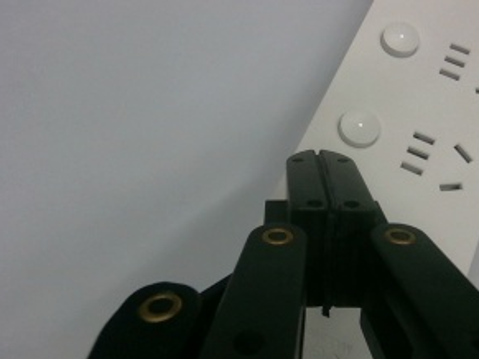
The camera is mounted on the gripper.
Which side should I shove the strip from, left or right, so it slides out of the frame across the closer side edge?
Left.
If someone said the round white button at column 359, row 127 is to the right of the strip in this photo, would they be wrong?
Yes.
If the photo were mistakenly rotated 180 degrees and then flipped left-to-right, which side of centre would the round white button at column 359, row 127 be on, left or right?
Right.
